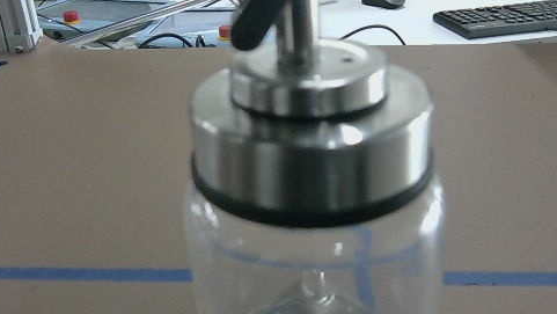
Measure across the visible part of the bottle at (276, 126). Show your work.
True size ≈ 5.4 cm
Opposite edges: (192, 126), (429, 126)
Apparent size = 429 - 192 = 237 px
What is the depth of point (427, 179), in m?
0.14
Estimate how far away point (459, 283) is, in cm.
29.0
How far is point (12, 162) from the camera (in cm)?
42.2
